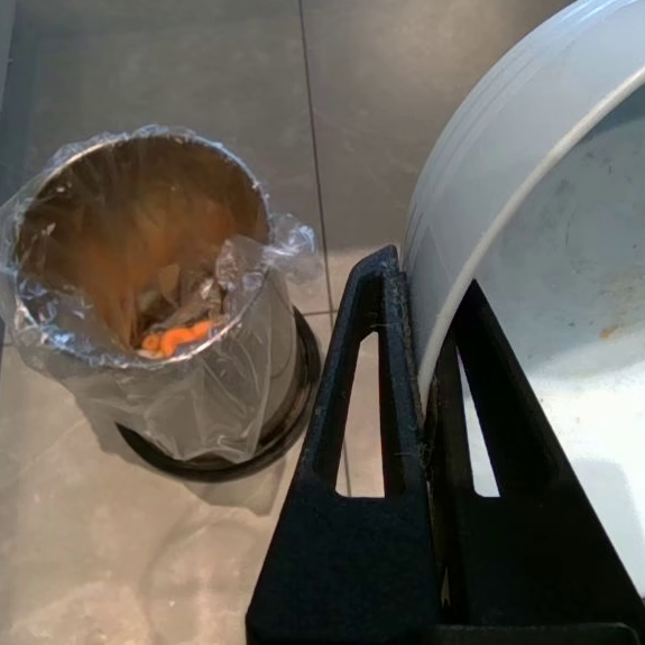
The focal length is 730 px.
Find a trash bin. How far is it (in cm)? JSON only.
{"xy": [144, 257], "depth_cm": 68.2}
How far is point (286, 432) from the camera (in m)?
0.762
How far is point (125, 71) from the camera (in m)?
0.964
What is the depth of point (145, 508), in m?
0.744
